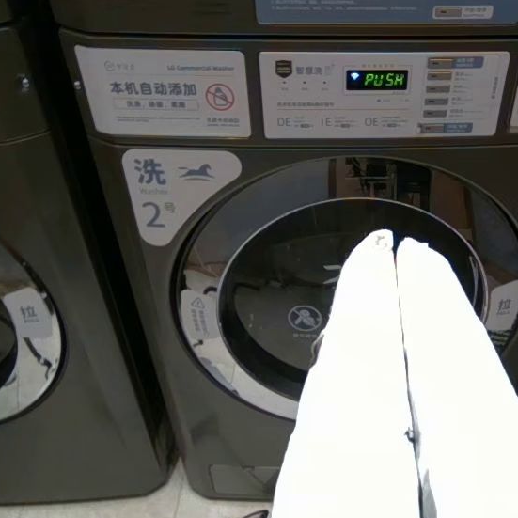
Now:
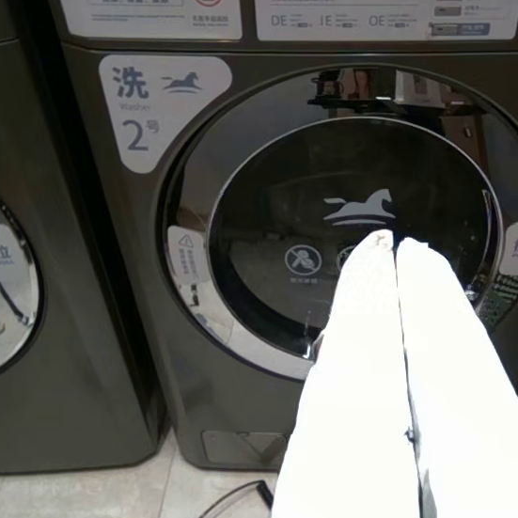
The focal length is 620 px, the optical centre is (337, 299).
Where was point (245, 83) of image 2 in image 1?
[253, 172]
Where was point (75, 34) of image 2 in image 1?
[102, 131]
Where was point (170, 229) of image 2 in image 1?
[183, 293]
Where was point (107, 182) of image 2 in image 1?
[126, 252]
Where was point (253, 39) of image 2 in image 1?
[261, 137]
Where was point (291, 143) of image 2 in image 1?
[294, 220]
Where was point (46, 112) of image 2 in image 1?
[72, 191]
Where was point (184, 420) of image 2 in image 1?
[192, 453]
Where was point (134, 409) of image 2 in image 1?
[145, 442]
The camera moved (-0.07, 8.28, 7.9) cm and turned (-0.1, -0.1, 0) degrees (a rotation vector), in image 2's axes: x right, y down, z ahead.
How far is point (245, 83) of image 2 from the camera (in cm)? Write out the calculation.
Match in image 1: (253, 172)
Lens distortion: small
Corrected for the turn = (253, 172) rotated by (0.1, 0.1, 0) degrees = (254, 171)
Parallax in y = 171 − 83 = 88 px
Pixels from centre = 171 − 299 = -128 px
Depth = (focal length × move down − pixels from centre × move ahead) / parallax = (620 × 8.28 − (-128) × 7.9) / 88 = (5133.6 − (-1011.2)) / 88 = 6144.8 / 88 = 69.8 cm
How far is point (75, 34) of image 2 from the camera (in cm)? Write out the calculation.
Match in image 1: (102, 131)
Lens distortion: small
Corrected for the turn = (102, 131) rotated by (0.1, 0.1, 0) degrees = (103, 130)
Parallax in y = 130 − 34 = 96 px
Pixels from centre = 130 − 299 = -169 px
Depth = (focal length × move down − pixels from centre × move ahead) / parallax = (620 × 8.28 − (-169) × 7.9) / 96 = (5133.6 − (-1335.1)) / 96 = 6468.7 / 96 = 67.4 cm
